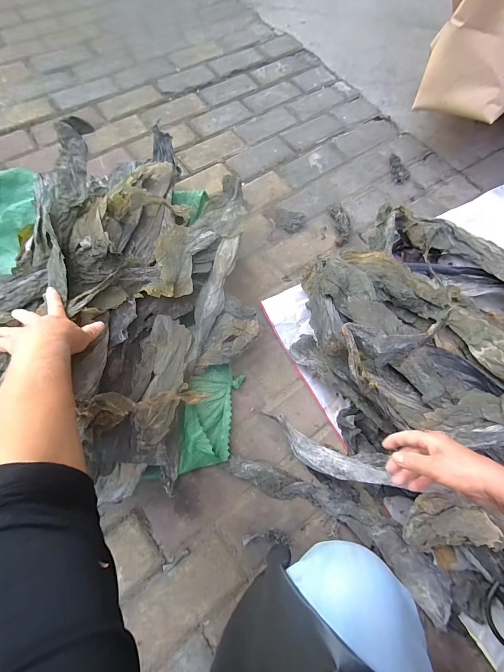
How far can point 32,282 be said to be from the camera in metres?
0.51

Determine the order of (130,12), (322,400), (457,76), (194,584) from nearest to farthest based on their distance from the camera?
(194,584), (322,400), (457,76), (130,12)

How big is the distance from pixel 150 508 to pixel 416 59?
152.9 centimetres

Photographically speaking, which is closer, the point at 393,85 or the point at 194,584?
the point at 194,584

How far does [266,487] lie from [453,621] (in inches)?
14.32

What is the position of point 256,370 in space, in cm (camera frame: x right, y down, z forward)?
(1.0, 7.4, 67.2)

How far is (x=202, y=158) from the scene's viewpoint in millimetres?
893

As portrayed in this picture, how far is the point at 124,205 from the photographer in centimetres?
56.2

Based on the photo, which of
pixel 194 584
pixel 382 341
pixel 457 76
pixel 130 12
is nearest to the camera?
pixel 382 341

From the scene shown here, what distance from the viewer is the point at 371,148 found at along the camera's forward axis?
91.7cm

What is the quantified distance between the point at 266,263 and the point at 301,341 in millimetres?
231

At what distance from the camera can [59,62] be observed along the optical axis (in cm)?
102.5

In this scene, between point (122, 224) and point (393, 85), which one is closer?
point (122, 224)

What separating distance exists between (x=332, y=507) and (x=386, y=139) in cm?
100.8

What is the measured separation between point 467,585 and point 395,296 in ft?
1.65

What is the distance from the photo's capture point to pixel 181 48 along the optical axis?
1079mm

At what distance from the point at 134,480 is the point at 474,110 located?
1.10 meters

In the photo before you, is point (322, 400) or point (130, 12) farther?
point (130, 12)

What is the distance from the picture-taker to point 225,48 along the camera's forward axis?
1.08 metres

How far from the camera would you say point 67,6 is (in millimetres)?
1155

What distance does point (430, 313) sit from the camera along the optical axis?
2.000ft

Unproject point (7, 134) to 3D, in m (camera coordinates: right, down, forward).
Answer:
(-0.695, -0.573, 0.881)

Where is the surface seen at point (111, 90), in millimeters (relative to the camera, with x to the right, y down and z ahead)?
(-443, -775, 979)
